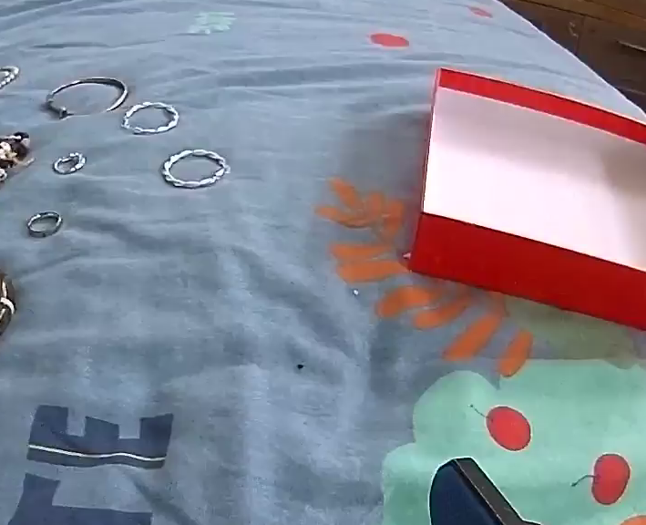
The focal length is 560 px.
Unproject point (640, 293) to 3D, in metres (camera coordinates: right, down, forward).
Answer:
(0.169, 0.013, 0.263)

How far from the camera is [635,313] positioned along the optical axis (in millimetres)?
271

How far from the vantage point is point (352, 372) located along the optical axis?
244 mm

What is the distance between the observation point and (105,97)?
0.422 meters

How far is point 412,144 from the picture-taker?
402 millimetres

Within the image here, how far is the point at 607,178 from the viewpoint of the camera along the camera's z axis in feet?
1.313

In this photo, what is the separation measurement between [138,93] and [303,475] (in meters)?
0.346

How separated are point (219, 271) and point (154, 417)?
8.6cm

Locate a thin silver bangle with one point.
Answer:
[89,97]

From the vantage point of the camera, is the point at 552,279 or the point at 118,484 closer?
the point at 118,484

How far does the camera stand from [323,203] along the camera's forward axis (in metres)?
0.329

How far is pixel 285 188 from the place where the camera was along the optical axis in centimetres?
33.6

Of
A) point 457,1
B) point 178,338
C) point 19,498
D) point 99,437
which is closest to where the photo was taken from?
point 19,498

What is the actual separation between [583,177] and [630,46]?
1621mm

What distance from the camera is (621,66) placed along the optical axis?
1646 millimetres

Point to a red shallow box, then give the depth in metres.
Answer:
[581, 210], 0.363 metres

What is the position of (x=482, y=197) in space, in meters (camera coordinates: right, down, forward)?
(0.105, -0.042, 0.357)

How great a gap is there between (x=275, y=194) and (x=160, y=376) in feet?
0.461

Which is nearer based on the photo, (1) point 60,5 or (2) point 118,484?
(2) point 118,484
